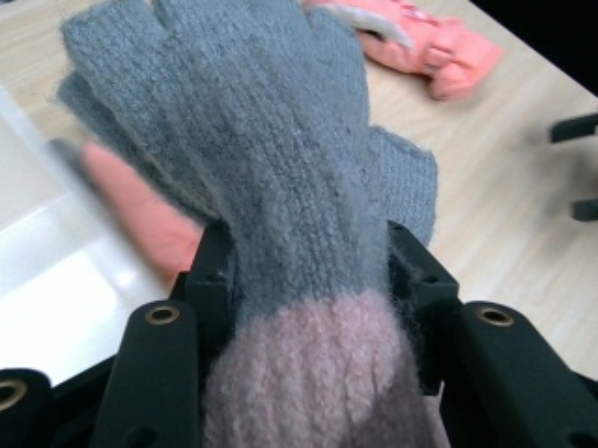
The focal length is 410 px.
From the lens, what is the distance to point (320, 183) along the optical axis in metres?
0.082

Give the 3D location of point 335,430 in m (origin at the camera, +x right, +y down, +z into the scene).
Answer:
(0.006, 0.034, 0.066)

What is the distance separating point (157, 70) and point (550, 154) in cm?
47.1

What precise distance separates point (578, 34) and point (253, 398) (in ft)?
2.283

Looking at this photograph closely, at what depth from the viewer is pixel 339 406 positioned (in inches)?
2.66

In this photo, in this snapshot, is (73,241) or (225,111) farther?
(73,241)

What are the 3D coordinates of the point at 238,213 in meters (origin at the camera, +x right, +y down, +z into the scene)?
(-0.013, -0.002, 0.085)

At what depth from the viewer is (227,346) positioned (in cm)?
7.7

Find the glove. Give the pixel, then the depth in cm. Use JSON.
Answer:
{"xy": [283, 176], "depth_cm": 8.2}

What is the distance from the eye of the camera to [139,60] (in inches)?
3.53

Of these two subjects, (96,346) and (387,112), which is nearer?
(96,346)

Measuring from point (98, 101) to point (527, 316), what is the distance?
0.369 meters

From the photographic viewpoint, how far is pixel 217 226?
0.096m

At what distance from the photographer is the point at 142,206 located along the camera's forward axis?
0.843 feet

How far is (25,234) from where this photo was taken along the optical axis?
0.905 feet

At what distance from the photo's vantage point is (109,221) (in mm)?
297

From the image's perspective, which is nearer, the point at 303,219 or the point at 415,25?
the point at 303,219
